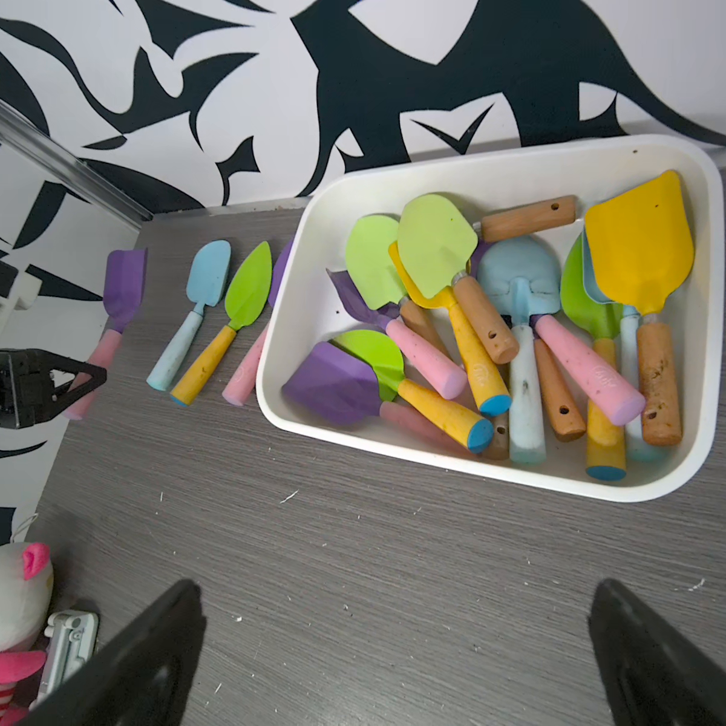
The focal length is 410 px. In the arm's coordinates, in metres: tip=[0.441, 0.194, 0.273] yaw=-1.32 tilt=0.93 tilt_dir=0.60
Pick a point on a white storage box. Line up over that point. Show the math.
White storage box: at (472, 467)
Spot straight below the gripper: (543, 563)
Gap right in the picture: about -0.031 m
Gap up in the picture: about 0.056 m
Picture right, in the arm's axes = (cos(yaw), sin(yaw)) = (cos(-1.32), sin(-1.32)) = (0.248, -0.969)
Picture up, in the arm's axes = (-sin(yaw), cos(yaw)) = (0.969, 0.248)
Move = gap right * picture right + gap up * picture up = -0.031 * (0.248, -0.969) + 0.056 * (0.969, 0.248) = (0.047, 0.044) m
Target = tip + move = (0.441, 0.194) + (0.047, 0.044) = (0.488, 0.238) m
Length of the move = sqrt(0.047^2 + 0.044^2) = 0.064 m
Already lined up (within 0.02 m)? 0.064 >= 0.02, so no
